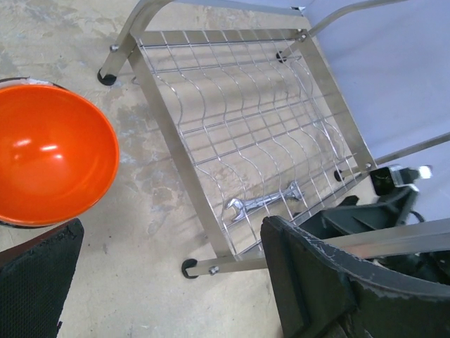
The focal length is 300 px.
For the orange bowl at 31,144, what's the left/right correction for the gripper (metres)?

0.121 m to the left

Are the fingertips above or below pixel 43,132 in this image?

below

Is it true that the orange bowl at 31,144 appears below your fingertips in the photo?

no

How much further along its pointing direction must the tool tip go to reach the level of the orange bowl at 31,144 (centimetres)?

9.7 cm

